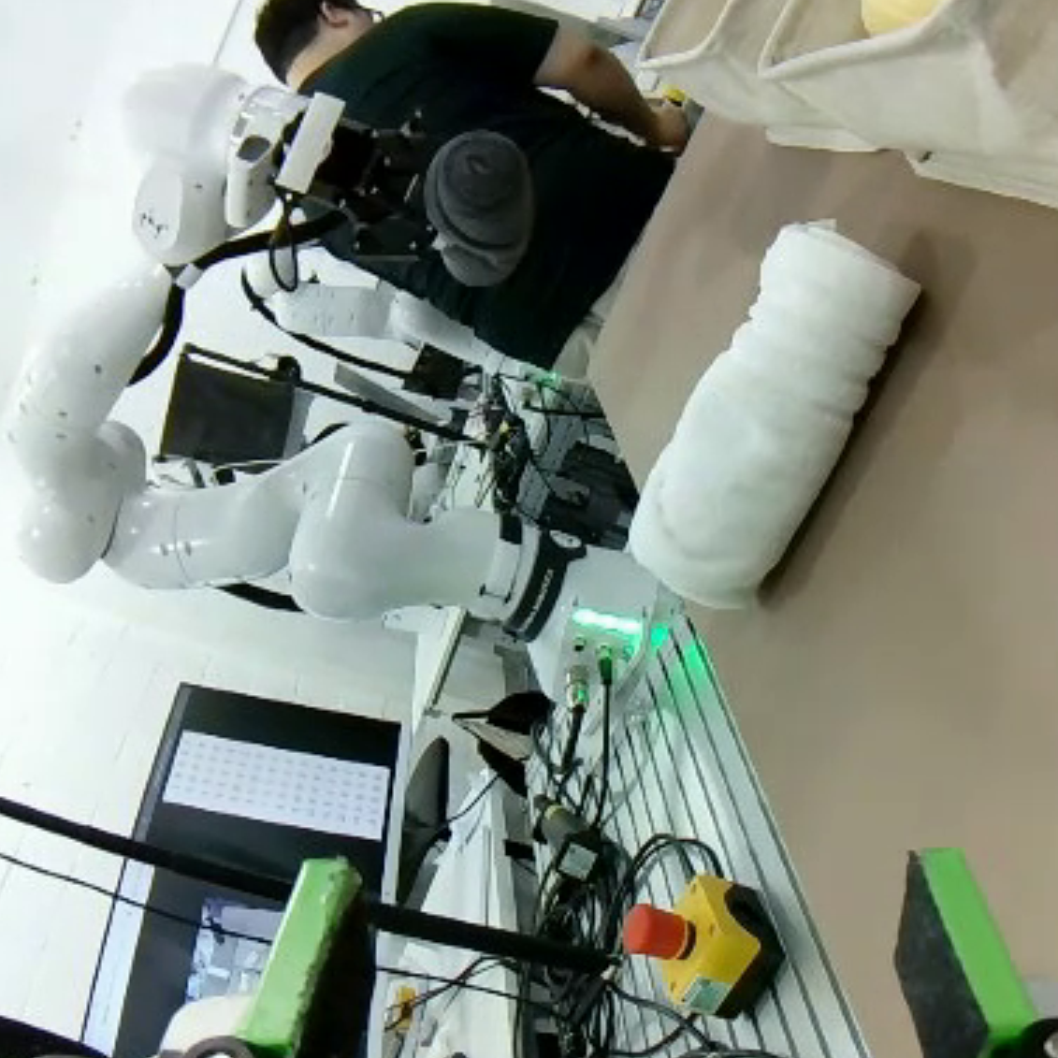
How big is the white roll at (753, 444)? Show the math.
Actual size ≈ 20.8 cm
Opposite edges: (675, 591), (860, 248)
Apparent size = sqrt((860 - 675)^2 + (591 - 248)^2) = 390 px
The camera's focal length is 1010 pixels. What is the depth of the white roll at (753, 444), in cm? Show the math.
Depth = focal length * actual size / apparent size = 1010 * 20.8 / 390 = 53.9 cm
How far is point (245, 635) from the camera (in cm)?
418.4
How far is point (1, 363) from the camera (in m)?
4.104
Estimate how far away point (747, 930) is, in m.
0.707
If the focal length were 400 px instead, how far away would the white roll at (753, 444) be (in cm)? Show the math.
Depth = focal length * actual size / apparent size = 400 * 20.8 / 390 = 21.3 cm
